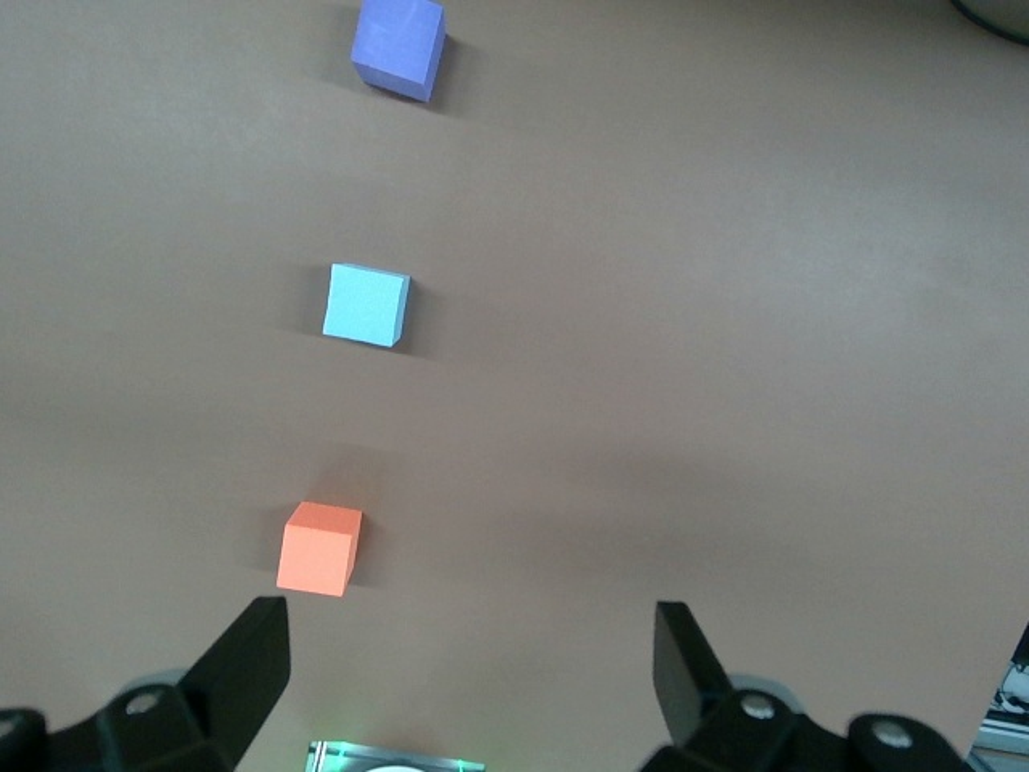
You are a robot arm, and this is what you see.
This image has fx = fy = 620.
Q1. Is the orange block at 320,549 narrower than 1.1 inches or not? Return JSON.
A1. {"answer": false}

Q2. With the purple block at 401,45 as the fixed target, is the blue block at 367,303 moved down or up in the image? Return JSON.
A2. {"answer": "up"}

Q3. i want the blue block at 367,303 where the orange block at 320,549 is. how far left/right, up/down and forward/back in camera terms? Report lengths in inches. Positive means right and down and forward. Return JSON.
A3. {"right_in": -2.1, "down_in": 8.5, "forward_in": 1.8}

